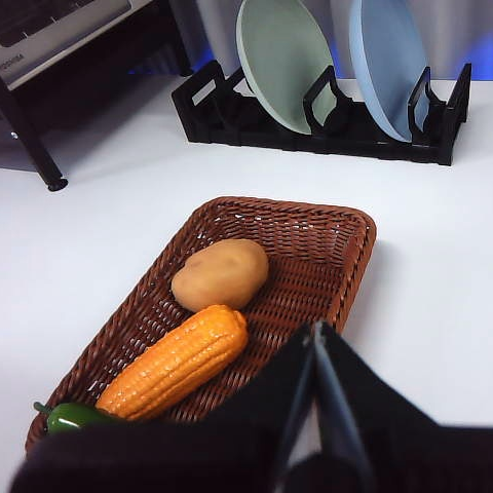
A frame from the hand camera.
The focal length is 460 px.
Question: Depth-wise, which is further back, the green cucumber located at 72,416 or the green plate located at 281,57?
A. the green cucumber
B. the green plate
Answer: B. the green plate

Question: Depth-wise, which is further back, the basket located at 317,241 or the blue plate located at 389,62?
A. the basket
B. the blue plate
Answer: B. the blue plate

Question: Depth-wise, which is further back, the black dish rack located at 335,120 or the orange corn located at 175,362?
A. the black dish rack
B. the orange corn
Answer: A. the black dish rack

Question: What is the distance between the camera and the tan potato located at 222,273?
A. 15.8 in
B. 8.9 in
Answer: A. 15.8 in

